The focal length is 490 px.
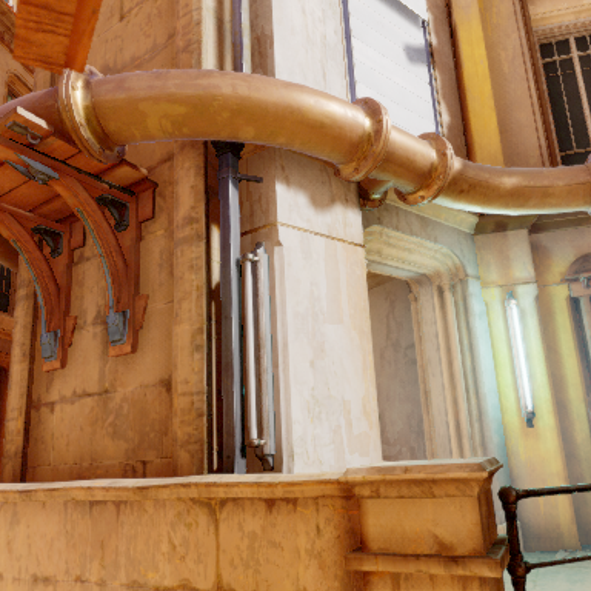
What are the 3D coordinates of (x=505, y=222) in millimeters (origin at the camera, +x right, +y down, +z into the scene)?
(2727, -923, 6268)

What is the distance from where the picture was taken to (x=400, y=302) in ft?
23.2

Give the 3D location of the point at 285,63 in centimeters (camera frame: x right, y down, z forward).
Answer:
(-7, -222, 494)

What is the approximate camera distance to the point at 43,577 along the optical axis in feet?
11.9

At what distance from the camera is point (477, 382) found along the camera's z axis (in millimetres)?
5717

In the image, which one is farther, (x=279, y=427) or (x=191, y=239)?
(x=191, y=239)

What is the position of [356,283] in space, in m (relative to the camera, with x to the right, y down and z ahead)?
(0.58, -0.09, 4.53)

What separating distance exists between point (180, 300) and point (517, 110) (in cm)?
576

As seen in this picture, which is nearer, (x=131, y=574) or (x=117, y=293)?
(x=131, y=574)

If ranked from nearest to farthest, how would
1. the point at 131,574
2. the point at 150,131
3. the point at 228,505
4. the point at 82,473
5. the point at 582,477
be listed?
the point at 228,505
the point at 131,574
the point at 150,131
the point at 82,473
the point at 582,477

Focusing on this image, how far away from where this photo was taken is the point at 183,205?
170 inches

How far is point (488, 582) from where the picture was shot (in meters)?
2.12

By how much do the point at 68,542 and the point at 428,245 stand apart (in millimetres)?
4637

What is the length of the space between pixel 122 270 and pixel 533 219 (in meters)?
4.94

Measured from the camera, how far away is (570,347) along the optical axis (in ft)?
19.5

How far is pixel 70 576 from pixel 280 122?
3733 millimetres

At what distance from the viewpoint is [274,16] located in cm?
503

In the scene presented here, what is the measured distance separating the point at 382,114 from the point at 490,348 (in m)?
3.23

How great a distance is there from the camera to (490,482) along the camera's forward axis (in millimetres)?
2570

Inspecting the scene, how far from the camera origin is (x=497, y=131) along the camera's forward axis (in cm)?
684

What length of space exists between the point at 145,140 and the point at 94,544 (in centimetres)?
307

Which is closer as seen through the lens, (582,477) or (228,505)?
(228,505)

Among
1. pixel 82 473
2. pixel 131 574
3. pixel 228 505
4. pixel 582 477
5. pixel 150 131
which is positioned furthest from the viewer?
pixel 582 477
